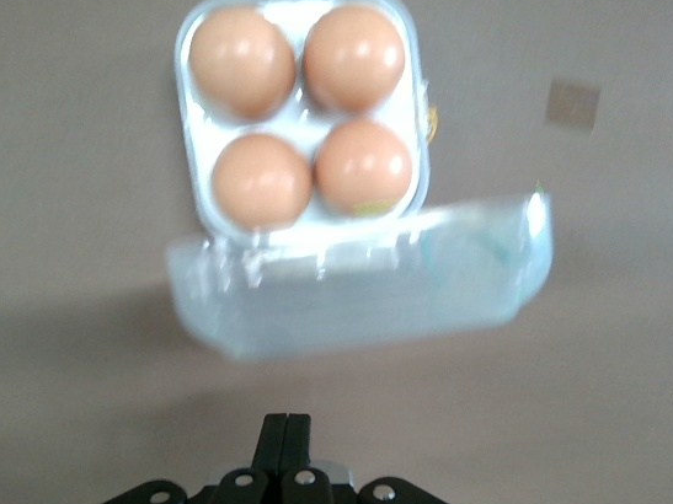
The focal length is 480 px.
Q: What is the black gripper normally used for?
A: Grasping and holding objects
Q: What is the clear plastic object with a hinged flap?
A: It is an open egg carton.
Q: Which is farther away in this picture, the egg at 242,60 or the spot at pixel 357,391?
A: The spot at pixel 357,391 is farther.
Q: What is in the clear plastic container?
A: Four brown eggs
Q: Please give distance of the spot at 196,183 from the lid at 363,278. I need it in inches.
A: It's about 3.5 inches.
